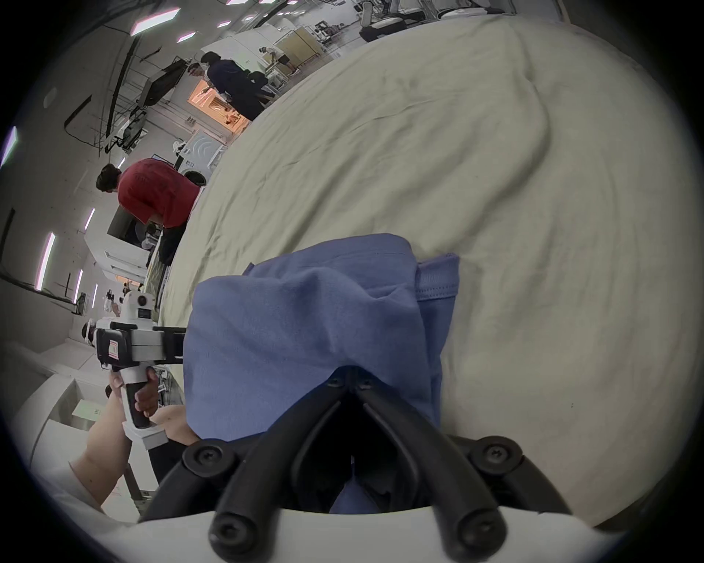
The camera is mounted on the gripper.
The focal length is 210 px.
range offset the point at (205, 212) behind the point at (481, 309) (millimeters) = 435
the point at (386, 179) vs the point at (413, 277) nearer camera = point at (413, 277)
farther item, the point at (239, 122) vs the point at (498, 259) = point at (239, 122)
